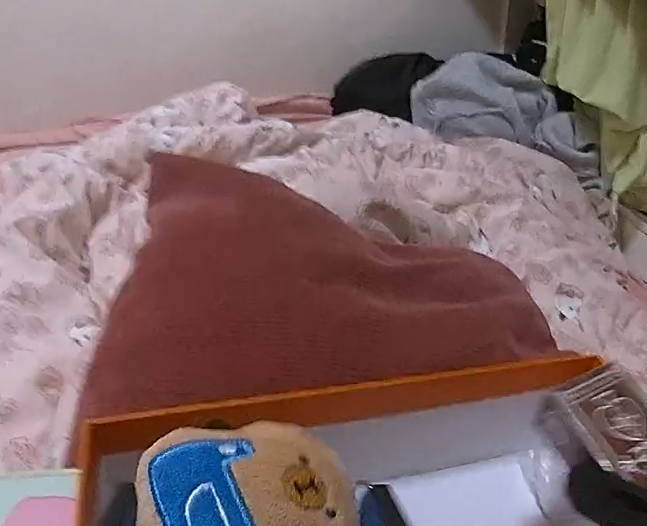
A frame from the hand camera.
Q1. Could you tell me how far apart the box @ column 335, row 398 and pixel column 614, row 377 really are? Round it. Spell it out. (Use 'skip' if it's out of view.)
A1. eleven centimetres

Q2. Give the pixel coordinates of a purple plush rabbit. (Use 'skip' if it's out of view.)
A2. skip

